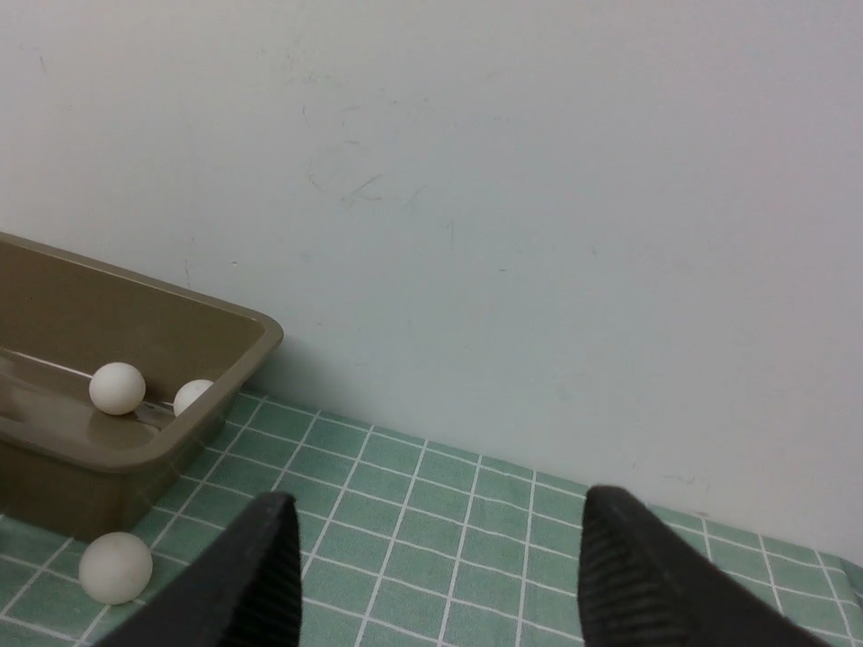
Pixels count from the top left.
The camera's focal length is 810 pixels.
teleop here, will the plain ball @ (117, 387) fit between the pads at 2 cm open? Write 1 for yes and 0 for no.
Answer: 0
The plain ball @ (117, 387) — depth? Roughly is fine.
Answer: I'd say 62 cm.
